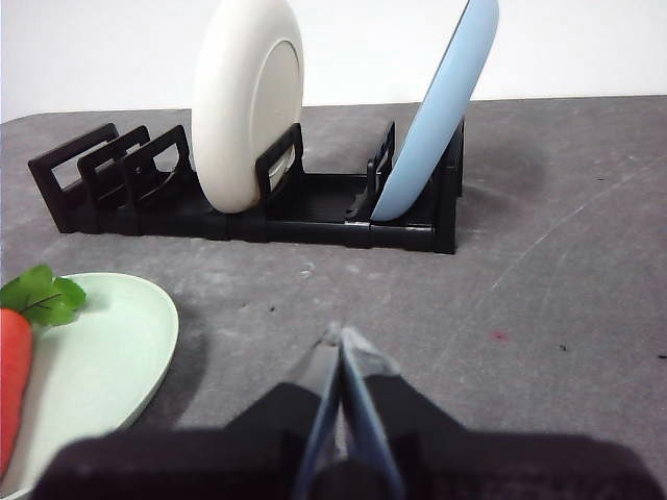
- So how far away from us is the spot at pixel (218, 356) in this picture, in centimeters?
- roughly 31.2 cm
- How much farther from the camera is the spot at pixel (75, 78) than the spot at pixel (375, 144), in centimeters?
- roughly 25.8 cm
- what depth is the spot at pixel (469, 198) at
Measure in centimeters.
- roughly 46.0 cm
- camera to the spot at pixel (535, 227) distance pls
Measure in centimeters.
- roughly 40.3 cm
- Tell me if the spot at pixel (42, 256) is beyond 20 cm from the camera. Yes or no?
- yes
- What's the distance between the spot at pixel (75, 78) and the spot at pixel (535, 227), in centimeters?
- roughly 85.9 cm
